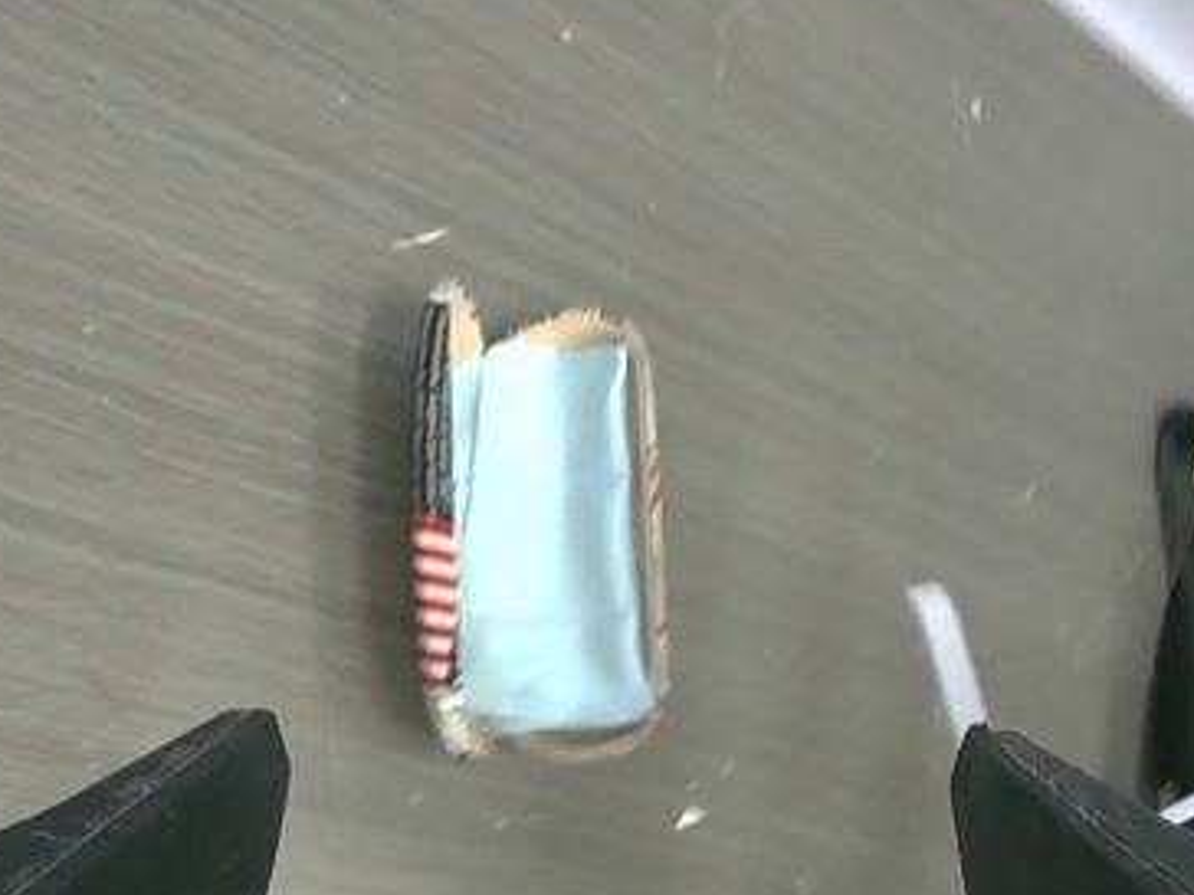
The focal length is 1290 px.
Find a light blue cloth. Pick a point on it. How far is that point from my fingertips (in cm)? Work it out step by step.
Where the fingertips would meet: at (614, 747), depth ≈ 14.9 cm
Light blue cloth: at (549, 555), depth ≈ 45.7 cm
Forward = object depth − fingertip depth = 45.7 − 14.9 = 30.8 cm
Right of the fingertips ≈ -2.8 cm
Down from the fingertips ≈ -3.3 cm
Straight-line distance = √(forward² + right² + down²) = √(30.8² + (-2.8)² + (-3.3)²) = 31.1 cm
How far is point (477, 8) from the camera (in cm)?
49.9
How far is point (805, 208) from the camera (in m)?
0.590
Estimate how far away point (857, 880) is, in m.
0.547
